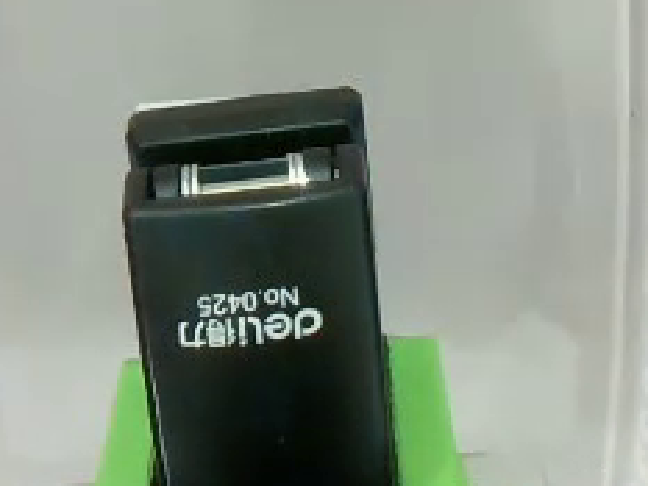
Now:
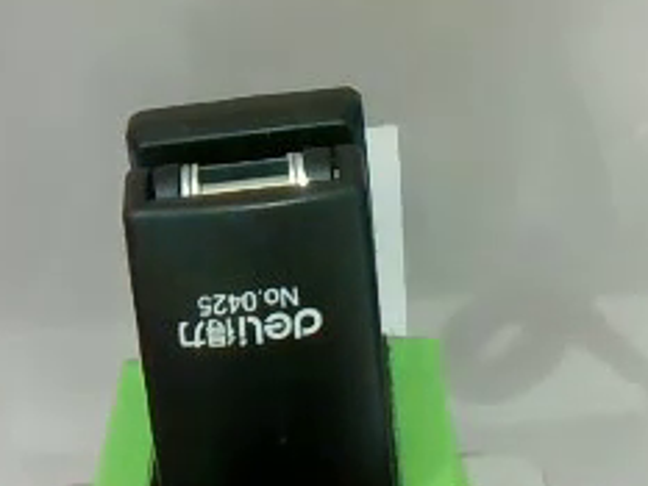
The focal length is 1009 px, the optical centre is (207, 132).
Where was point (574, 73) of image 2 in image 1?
[444, 50]
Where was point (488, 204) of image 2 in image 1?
[376, 158]
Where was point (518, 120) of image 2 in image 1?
[399, 89]
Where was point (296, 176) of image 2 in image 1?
moved
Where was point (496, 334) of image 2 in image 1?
[389, 272]
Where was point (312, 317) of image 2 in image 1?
moved
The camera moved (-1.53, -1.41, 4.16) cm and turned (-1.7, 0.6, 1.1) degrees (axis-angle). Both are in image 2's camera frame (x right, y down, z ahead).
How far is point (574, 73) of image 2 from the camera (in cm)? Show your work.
Same point in image 1: (444, 50)
Lens distortion: too large to triangulate
Estimated depth ~ 16.2 cm
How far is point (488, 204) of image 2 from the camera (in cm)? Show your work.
Same point in image 1: (376, 158)
Lens distortion: too large to triangulate
Estimated depth ~ 17.3 cm
